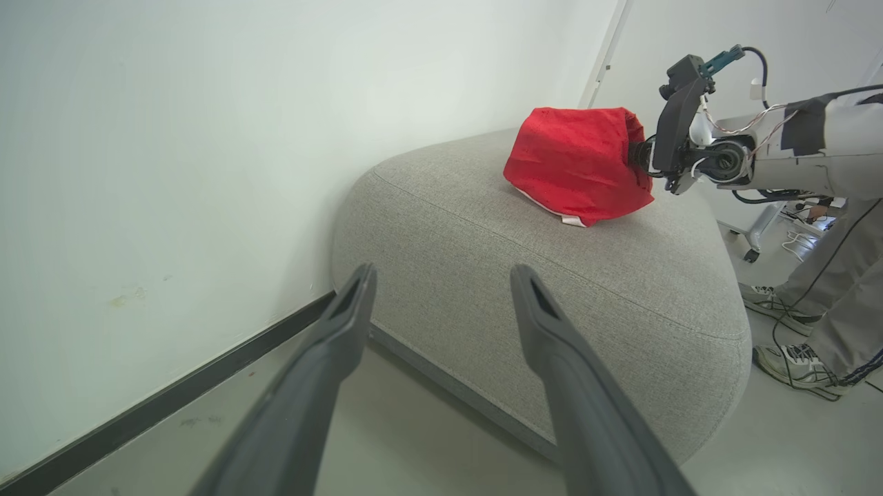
width (the plain red garment at 568,169) = 15 cm.
